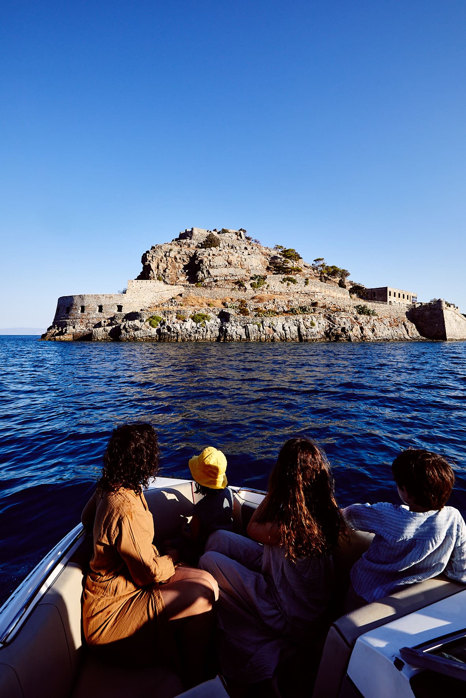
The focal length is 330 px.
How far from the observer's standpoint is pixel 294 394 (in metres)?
11.7

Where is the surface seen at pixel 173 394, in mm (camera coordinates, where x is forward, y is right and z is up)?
(11859, -2117, -1639)

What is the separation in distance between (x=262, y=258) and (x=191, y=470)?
70.6 meters

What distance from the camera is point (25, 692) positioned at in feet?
5.30

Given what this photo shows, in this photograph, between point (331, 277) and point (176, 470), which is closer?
point (176, 470)

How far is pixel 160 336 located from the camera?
3806cm

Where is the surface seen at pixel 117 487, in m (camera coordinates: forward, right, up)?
(2.12, -0.74, -0.88)

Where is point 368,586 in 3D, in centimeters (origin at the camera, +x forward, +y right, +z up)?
(205, 83, -147)

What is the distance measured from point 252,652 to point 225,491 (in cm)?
120

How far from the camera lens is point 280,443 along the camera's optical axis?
711 cm

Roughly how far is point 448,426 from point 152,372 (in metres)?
12.6

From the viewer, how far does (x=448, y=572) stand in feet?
6.10

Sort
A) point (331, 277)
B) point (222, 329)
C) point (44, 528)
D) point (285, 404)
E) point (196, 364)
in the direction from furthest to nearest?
point (331, 277) > point (222, 329) > point (196, 364) > point (285, 404) > point (44, 528)

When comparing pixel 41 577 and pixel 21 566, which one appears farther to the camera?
pixel 21 566

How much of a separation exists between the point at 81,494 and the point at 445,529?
16.4 ft

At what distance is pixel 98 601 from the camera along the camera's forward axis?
6.77 ft

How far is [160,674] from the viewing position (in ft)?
6.75

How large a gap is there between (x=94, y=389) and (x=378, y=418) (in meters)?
10.1

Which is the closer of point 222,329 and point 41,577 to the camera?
point 41,577

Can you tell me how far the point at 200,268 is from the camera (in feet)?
194

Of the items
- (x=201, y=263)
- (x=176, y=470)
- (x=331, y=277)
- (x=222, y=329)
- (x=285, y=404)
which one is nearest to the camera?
(x=176, y=470)

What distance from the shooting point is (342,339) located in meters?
42.7

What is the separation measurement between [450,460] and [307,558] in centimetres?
559
